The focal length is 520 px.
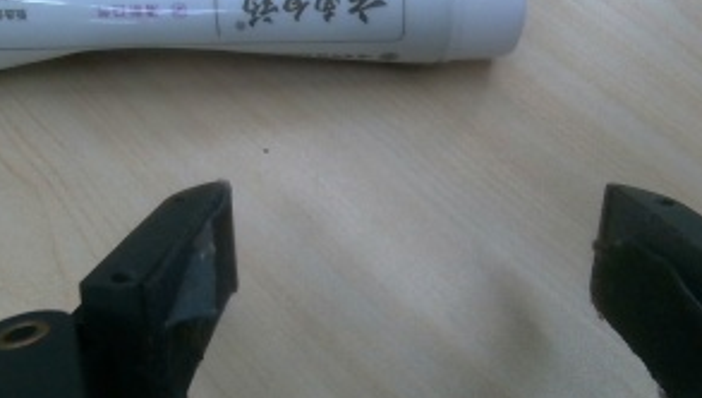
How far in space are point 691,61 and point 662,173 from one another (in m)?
0.043

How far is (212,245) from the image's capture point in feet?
0.280

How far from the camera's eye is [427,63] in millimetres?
136

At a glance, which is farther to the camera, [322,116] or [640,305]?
[322,116]

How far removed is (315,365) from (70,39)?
0.309 feet

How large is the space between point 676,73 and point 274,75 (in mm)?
120

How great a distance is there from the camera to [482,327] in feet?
0.400

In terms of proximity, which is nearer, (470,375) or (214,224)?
(214,224)

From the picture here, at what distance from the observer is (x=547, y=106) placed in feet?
0.477

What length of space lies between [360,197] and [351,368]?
0.041 meters

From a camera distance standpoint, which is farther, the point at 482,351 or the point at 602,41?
the point at 602,41

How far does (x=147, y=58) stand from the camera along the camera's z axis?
0.484ft

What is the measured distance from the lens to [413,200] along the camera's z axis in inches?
5.26

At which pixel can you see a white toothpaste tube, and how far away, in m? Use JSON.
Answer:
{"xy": [159, 5], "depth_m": 0.118}

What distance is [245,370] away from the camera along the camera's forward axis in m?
0.117

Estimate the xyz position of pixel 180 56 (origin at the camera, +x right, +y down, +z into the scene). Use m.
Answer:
(-0.048, -0.041, 0.148)

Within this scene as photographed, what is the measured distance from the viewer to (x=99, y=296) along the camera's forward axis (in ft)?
0.209

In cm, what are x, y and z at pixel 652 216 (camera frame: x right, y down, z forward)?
(4.5, 0.3, 7.7)
